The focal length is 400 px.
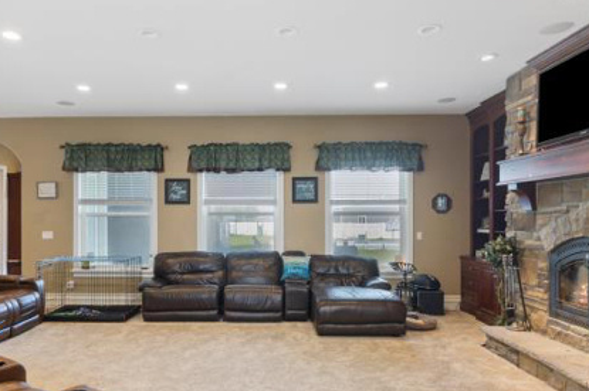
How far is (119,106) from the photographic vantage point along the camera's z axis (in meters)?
5.35

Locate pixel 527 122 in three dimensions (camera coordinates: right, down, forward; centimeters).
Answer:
(224, -69, 430)

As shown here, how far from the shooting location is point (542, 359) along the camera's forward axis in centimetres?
325

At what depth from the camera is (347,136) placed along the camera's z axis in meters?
6.07

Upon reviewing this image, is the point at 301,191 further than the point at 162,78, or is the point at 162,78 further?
the point at 301,191

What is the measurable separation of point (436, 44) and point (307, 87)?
1.49 meters

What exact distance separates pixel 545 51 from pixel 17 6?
4.34 metres

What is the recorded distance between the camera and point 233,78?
173 inches

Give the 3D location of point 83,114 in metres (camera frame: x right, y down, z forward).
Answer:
(-3.10, -1.18, 5.66)

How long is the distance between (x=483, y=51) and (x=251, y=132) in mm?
3083

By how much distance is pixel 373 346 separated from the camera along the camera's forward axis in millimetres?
4021

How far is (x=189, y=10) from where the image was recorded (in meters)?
2.93

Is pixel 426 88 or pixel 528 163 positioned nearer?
pixel 528 163

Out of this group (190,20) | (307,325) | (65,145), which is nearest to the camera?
(190,20)

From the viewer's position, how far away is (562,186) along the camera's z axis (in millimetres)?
3877

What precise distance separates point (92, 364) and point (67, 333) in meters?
1.17

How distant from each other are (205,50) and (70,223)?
3723mm

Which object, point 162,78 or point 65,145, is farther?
point 65,145

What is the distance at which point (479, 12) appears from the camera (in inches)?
126

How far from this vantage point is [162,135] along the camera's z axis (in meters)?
5.87

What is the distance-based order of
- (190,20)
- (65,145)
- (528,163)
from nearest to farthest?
1. (190,20)
2. (528,163)
3. (65,145)

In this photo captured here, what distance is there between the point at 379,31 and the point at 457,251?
3.76 metres

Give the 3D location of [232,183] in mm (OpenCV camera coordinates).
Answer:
(-971, -165, 5991)
